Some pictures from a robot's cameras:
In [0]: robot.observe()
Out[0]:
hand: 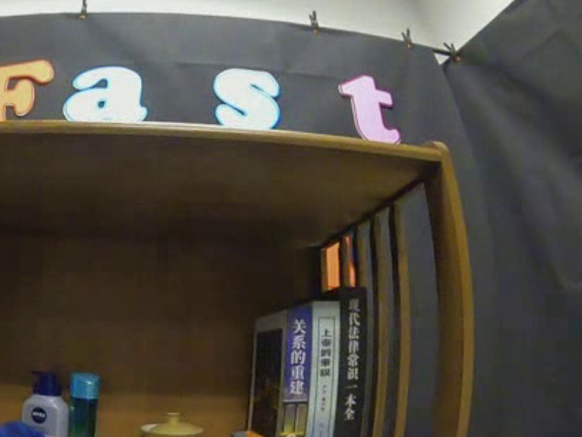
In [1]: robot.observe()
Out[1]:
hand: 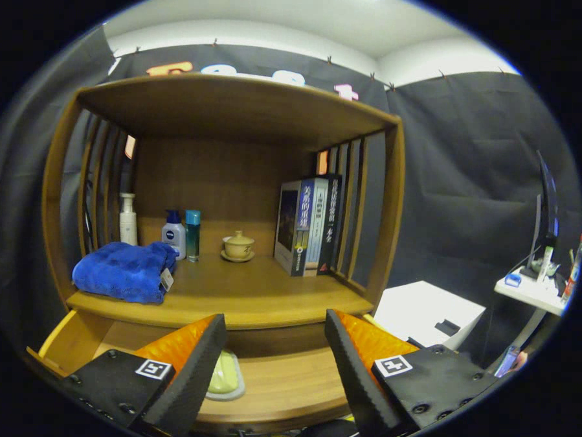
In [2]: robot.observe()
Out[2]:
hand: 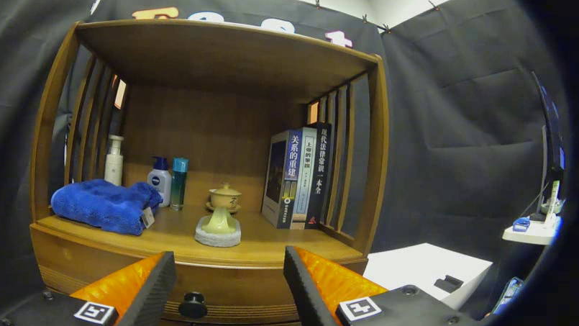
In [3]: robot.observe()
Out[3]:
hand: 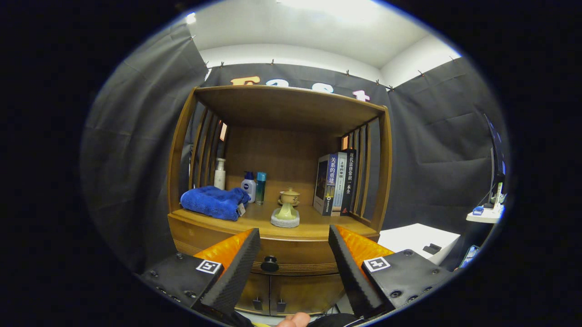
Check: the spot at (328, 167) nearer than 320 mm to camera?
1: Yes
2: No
2
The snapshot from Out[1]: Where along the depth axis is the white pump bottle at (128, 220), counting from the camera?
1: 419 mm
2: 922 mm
1
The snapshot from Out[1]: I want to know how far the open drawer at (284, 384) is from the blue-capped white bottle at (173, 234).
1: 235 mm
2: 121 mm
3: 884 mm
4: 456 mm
4
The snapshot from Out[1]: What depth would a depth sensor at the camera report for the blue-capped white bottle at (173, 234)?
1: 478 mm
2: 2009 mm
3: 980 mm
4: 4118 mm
1
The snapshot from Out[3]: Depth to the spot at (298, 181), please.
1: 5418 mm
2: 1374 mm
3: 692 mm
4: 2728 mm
3
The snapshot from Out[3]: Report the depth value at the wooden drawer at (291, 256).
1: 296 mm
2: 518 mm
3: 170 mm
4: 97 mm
1
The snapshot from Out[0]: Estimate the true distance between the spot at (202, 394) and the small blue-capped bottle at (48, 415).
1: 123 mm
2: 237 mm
2
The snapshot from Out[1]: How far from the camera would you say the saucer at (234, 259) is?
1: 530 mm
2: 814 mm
1
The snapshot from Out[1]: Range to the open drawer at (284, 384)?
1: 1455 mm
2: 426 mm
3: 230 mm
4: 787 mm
3
